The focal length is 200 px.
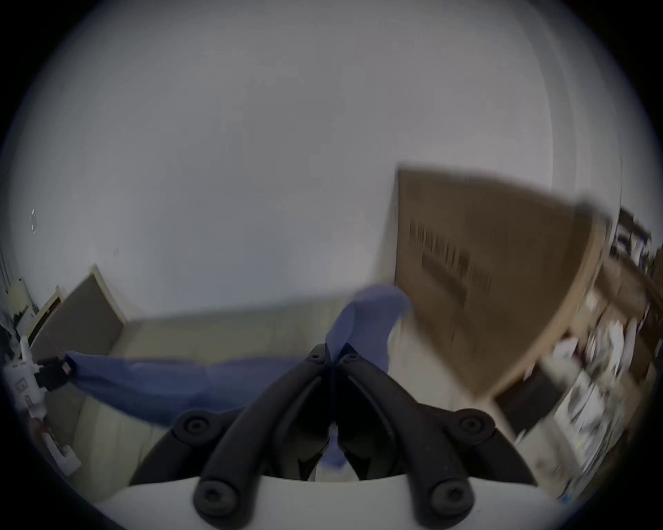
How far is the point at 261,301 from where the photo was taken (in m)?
0.769

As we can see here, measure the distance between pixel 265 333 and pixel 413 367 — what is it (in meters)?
0.460

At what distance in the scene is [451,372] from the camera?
40.3 centimetres

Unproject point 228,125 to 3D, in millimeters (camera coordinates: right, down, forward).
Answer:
(-315, -428, 443)

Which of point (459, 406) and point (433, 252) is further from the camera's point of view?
point (433, 252)

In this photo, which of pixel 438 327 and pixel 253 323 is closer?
pixel 438 327

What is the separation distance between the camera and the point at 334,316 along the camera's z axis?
2.120 feet

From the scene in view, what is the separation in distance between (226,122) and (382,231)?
657 mm

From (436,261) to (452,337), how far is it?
214 mm

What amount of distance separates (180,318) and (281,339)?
518mm

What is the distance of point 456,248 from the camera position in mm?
400

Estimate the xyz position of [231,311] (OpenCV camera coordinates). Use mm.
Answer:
(-400, 187, 709)

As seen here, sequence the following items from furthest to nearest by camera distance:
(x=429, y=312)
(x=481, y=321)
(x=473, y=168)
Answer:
(x=473, y=168) > (x=429, y=312) > (x=481, y=321)

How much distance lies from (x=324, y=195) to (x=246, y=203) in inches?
10.10

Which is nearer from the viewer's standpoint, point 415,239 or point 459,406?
point 459,406

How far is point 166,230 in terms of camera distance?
1.826 ft

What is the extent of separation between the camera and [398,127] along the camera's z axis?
1.721ft

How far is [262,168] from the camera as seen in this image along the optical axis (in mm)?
535

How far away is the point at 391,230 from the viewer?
2.344ft

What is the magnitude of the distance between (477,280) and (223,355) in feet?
2.355

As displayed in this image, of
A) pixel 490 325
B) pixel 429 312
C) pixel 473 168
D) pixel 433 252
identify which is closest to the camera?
pixel 490 325

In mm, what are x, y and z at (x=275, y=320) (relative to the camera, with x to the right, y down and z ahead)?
(-196, 193, 652)

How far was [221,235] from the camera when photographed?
24.21 inches
